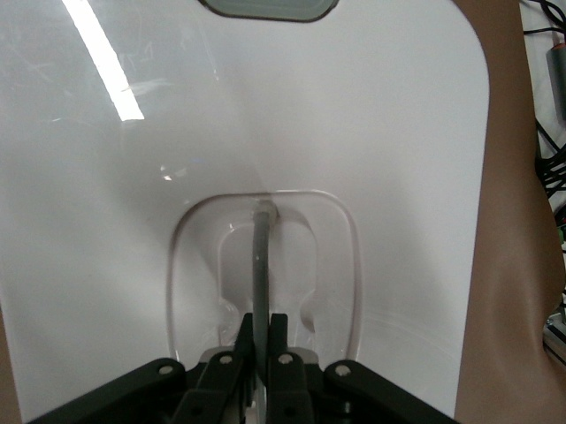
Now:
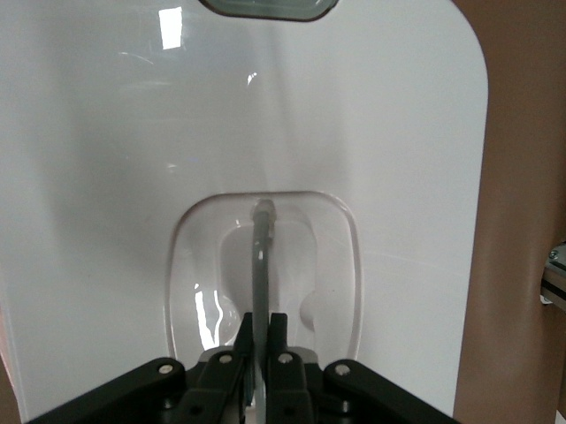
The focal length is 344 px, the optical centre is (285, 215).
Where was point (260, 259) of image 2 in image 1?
moved
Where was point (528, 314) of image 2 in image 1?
[540, 364]
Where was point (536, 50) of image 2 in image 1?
[495, 198]
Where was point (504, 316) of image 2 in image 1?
[521, 368]
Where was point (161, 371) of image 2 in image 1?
on the gripper
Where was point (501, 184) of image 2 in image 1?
[493, 286]
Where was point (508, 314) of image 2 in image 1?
[524, 366]
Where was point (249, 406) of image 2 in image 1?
moved
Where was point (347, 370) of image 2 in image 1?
on the gripper
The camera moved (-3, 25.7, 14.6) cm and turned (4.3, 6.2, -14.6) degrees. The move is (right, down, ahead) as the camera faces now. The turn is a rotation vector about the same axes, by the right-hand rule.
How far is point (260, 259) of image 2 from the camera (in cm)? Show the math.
Same point in image 1: it moved, so can't triangulate
Estimated depth ~ 19.7 cm
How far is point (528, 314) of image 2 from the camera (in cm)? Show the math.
Same point in image 1: (540, 364)
Lens distortion: small
With the camera's turn undone = (540, 364) rotated by (-4.3, -6.2, 14.6) degrees = (449, 439)
Parallax in y = 439 - 314 = 125 px
Pixels from centre = 439 - 215 = 224 px
Depth = (focal length * move down - pixels from centre * move ahead) / parallax = (344 * 25.7 - 224 * 14.6) / 125 = (8840.8 - 3270.4) / 125 = 5570.4 / 125 = 44.6 cm
